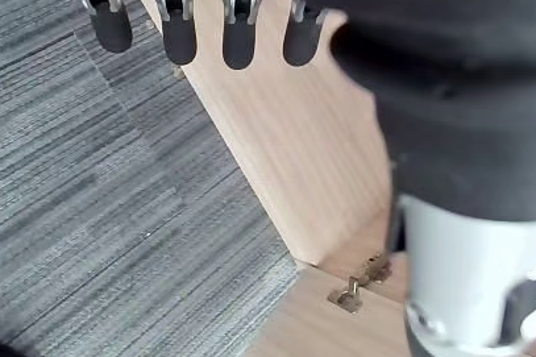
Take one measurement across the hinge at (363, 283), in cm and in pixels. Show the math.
Physical size ~ 9.7 cm
Edges: (340, 306), (389, 260)
Size in the image = sqrt((389 - 340)**2 + (306 - 260)**2) = 67 px
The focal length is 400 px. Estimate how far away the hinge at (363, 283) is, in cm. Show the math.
Distance from the camera = focal length * physical size / size in the image = 400 * 9.7 / 67 = 57.9 cm
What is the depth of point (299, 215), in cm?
66.6
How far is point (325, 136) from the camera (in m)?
0.692
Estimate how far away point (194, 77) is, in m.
0.639
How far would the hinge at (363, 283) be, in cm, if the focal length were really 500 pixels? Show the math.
Distance from the camera = focal length * physical size / size in the image = 500 * 9.7 / 67 = 72.4 cm
